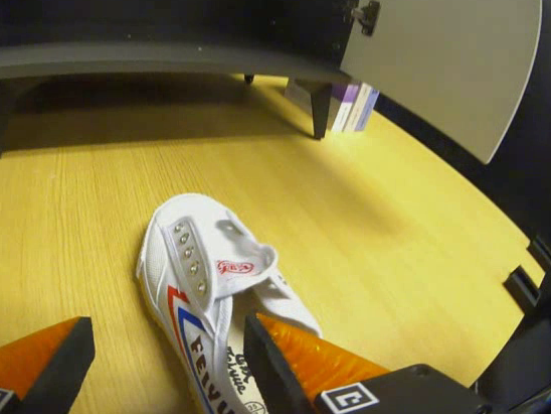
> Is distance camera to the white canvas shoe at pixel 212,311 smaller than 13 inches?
yes
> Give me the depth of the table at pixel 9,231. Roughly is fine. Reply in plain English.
8 inches, roughly.
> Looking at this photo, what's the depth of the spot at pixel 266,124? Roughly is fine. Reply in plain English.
Estimated at 20 inches.
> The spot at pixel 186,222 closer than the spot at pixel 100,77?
yes
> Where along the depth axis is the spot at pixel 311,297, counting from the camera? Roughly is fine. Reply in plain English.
About 11 inches.
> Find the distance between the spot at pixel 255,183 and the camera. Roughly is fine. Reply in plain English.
Approximately 15 inches.
